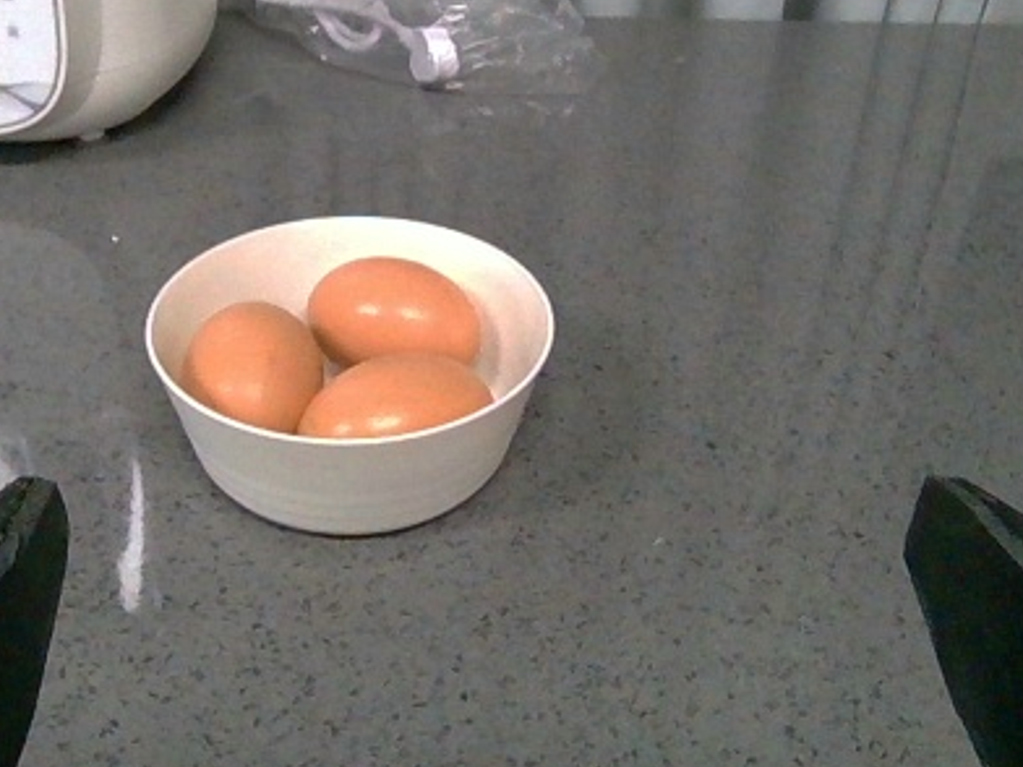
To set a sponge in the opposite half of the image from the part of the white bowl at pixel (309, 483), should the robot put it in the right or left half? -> Right
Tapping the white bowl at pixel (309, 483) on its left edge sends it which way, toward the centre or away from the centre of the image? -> Toward the centre
